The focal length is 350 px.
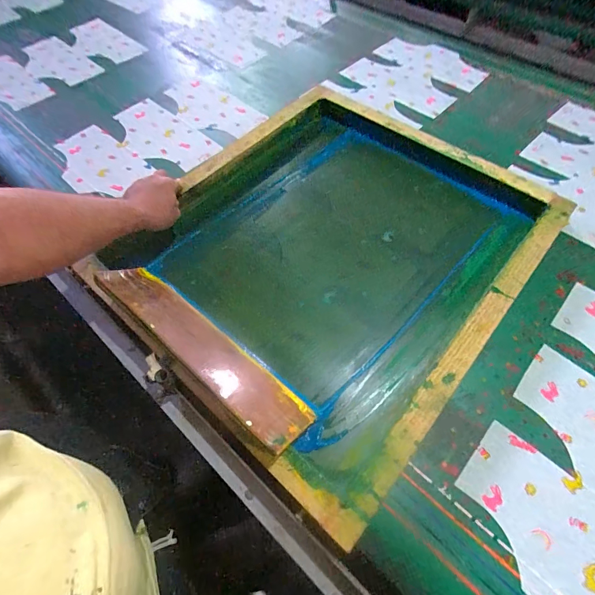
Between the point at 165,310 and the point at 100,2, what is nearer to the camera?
the point at 165,310

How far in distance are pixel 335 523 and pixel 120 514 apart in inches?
9.40

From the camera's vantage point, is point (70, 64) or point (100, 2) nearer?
point (70, 64)

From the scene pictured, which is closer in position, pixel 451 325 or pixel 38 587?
pixel 38 587

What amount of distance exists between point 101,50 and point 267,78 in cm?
61.7

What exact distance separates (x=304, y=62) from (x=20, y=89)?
84.6cm

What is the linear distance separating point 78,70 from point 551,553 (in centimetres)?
152.2

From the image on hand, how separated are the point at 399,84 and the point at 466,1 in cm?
45.1

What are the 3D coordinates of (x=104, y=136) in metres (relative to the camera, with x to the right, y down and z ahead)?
(-0.498, -0.415, 0.910)

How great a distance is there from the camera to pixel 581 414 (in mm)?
517

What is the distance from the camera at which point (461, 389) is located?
20.60 inches

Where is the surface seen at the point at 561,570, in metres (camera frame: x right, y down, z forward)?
(0.313, 0.323, 0.418)

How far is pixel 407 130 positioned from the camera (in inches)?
31.36

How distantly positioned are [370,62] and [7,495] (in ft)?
4.09

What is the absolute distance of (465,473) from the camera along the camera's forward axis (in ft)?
1.55

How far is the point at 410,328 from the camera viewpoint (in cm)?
58.8

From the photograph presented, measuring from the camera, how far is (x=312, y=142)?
82.9 centimetres

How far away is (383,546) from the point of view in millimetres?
442

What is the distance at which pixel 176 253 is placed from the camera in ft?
2.28

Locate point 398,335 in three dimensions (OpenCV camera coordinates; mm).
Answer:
(165, 63, 579)

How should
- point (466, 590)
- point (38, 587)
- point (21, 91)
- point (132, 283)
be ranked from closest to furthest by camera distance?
point (38, 587) → point (466, 590) → point (132, 283) → point (21, 91)

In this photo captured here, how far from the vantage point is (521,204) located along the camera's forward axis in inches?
26.64

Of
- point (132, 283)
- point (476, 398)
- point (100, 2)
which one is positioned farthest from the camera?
point (100, 2)
